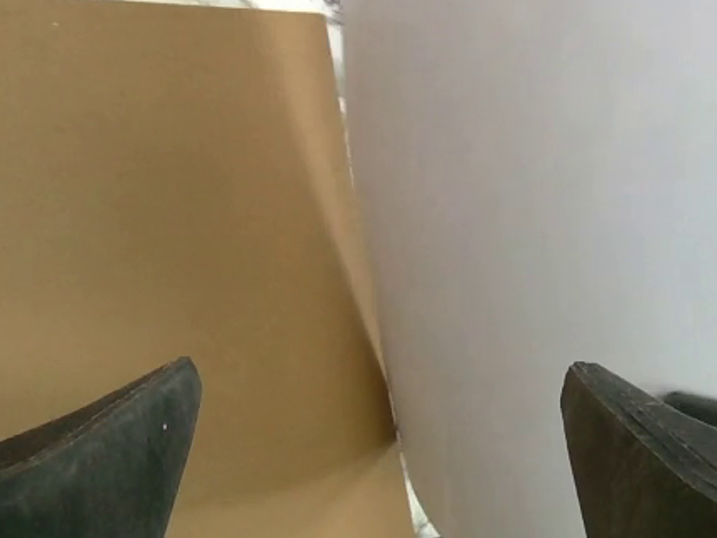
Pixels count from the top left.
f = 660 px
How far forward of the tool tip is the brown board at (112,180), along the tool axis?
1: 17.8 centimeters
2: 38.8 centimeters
1
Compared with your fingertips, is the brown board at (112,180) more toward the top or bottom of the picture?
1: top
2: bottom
1
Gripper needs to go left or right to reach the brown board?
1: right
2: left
2
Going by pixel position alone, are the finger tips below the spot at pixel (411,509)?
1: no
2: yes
1
